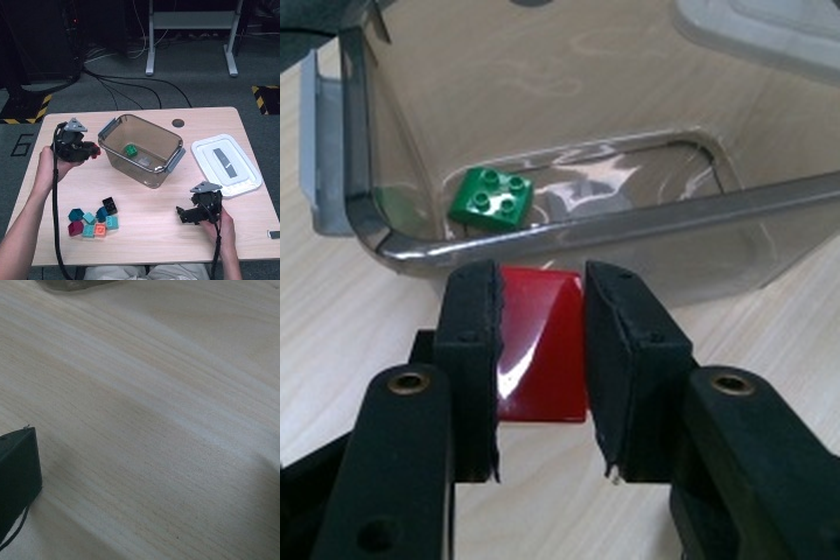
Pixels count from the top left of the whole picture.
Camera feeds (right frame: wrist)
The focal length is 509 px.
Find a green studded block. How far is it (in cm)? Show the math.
Location: (493, 196)
Opposite edges: (459, 189), (525, 211)
Size in pixels = sqrt((525 - 459)^2 + (211 - 189)^2) = 70 px
Physical size: about 4.5 cm
Distance = focal length * physical size / size in pixels = 509 * 4.5 / 70 = 32.7 cm
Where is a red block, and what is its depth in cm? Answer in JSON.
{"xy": [540, 344], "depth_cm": 10.8}
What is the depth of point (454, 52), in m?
0.273
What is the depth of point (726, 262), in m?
0.232
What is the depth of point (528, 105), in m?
0.315
